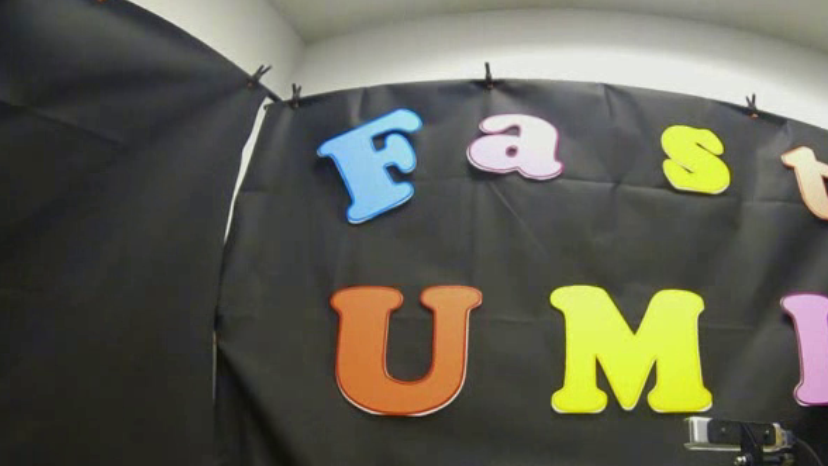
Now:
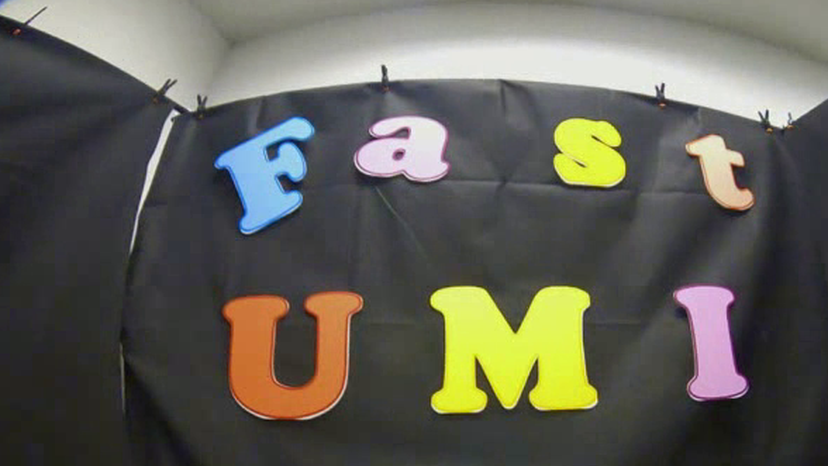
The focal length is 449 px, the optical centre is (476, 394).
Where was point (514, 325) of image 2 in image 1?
[633, 326]
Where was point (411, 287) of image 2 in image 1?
[530, 285]
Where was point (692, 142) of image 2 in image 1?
[786, 153]
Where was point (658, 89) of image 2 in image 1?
[749, 100]
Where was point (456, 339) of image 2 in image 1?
[577, 339]
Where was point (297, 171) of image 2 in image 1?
[407, 162]
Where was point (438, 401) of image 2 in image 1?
[558, 401]
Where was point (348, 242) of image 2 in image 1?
[464, 237]
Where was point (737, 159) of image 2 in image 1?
[826, 171]
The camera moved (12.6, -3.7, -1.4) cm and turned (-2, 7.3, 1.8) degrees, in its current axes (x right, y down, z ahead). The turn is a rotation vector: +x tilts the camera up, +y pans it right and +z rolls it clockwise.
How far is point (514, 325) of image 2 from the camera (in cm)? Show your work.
Same point in image 1: (633, 326)
Lens distortion: too large to triangulate
Depth by eye: about 89.1 cm
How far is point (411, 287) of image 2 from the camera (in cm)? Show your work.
Same point in image 1: (530, 285)
Lens distortion: too large to triangulate
Depth by eye: about 88.6 cm
